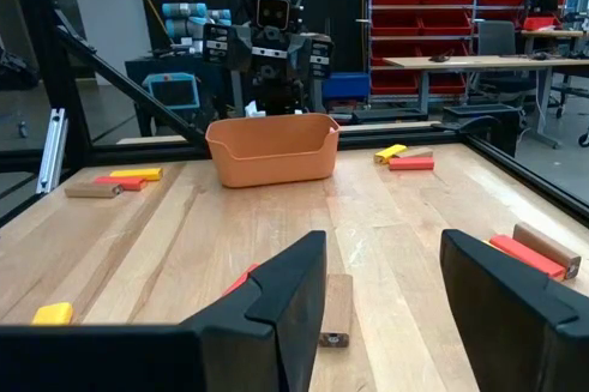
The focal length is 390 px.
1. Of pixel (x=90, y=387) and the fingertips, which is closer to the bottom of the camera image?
Pixel (x=90, y=387)
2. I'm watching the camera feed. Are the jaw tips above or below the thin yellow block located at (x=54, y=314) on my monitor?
Above
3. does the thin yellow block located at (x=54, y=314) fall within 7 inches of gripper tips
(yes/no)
No
